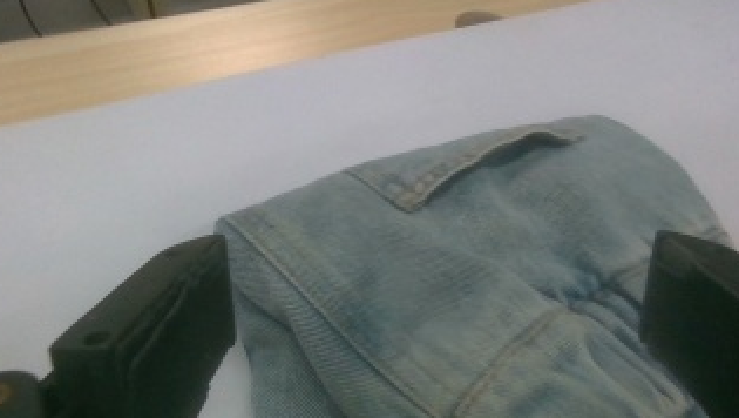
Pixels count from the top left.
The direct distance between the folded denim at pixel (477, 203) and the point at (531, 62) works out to 18.1cm.
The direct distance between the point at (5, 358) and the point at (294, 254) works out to 11.0cm.
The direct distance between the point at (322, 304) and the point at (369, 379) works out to 2.8cm.
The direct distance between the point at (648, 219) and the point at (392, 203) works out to 9.7cm.
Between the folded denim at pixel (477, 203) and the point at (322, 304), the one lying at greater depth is the folded denim at pixel (477, 203).
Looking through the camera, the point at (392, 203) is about 18.7cm away.
